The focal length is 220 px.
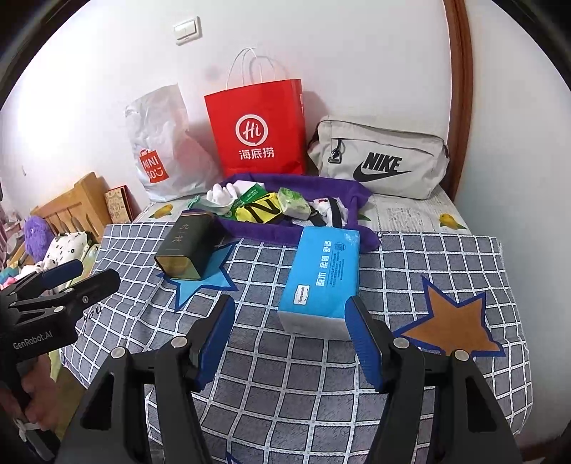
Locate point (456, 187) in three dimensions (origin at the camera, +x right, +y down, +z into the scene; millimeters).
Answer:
(565, -187, 573)

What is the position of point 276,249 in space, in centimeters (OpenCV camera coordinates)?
(-2.4, 1.2, 39.3)

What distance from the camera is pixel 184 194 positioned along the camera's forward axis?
0.564 meters

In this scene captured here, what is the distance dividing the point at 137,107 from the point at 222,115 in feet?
0.744

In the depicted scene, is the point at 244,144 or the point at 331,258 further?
the point at 244,144

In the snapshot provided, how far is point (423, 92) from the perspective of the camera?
1.470 ft

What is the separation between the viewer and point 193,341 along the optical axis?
75 millimetres

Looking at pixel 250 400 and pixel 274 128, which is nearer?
pixel 250 400

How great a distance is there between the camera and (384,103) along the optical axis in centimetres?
50.1

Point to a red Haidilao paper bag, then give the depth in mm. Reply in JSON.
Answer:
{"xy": [257, 132], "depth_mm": 491}

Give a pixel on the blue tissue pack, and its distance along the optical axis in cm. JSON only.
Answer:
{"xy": [323, 275], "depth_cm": 26.5}

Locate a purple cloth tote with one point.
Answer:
[307, 191]

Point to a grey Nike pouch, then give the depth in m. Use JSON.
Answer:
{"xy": [382, 161], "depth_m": 0.453}

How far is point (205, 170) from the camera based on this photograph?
560 mm

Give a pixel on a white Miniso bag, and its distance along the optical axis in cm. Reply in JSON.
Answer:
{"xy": [161, 150], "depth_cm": 45.2}

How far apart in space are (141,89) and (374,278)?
895 mm

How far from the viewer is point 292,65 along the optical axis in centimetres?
46.1

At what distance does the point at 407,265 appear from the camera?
0.327 m

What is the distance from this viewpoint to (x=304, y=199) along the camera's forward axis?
0.503 m

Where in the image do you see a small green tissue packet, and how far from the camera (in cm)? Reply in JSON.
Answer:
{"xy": [293, 203], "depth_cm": 41.2}

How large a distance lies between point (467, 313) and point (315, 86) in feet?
2.083

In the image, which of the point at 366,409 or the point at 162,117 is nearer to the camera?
the point at 366,409

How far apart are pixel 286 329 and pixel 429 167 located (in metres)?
0.485
